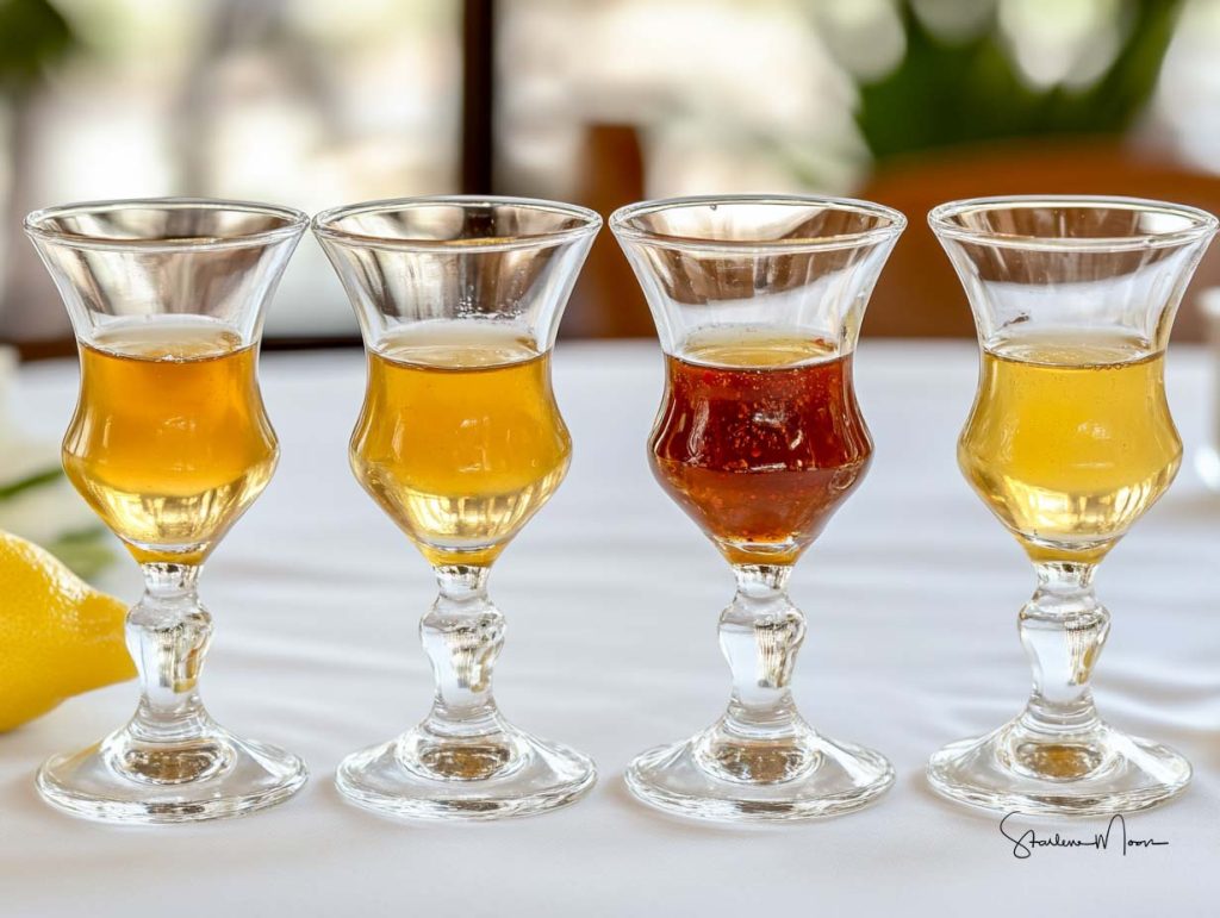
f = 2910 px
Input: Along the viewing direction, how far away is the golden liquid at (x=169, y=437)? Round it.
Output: 61cm or so.
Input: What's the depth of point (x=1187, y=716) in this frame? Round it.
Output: 65cm.
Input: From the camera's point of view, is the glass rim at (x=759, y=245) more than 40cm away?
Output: Yep.
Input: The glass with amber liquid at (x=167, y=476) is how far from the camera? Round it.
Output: Close to 61cm.
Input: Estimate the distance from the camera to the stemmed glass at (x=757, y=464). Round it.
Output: Maybe 60cm.
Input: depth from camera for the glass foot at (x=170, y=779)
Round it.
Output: 62cm or so.
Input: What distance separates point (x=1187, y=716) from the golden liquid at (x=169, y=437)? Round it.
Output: Just about 23cm.
